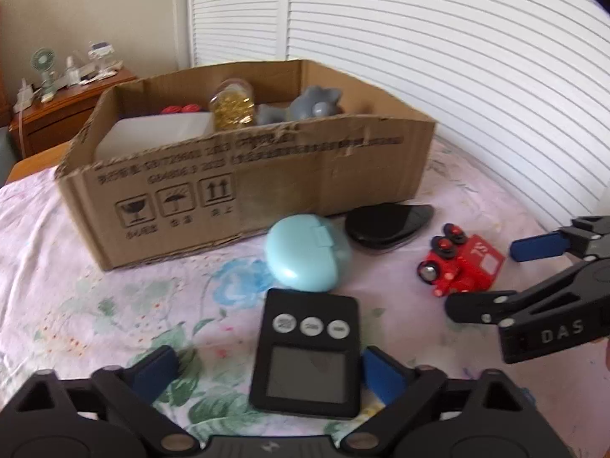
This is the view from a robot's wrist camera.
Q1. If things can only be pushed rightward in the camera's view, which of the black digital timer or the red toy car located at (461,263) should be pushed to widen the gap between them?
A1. the red toy car

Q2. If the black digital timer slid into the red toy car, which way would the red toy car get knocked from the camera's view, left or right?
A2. right

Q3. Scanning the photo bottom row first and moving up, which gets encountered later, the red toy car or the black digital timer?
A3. the red toy car

